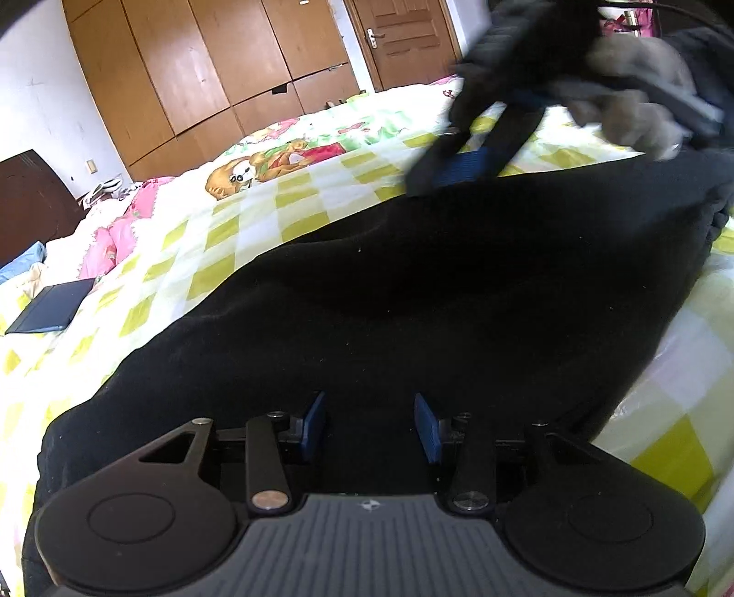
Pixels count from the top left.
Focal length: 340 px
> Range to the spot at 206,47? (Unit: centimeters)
~143.7 cm
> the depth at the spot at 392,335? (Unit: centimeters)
~17.7 cm
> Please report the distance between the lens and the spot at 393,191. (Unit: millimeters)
~348 mm
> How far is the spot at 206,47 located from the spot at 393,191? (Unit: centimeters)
~210.6 cm
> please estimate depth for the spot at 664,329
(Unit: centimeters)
~12.8 cm
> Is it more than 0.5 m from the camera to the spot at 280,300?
no
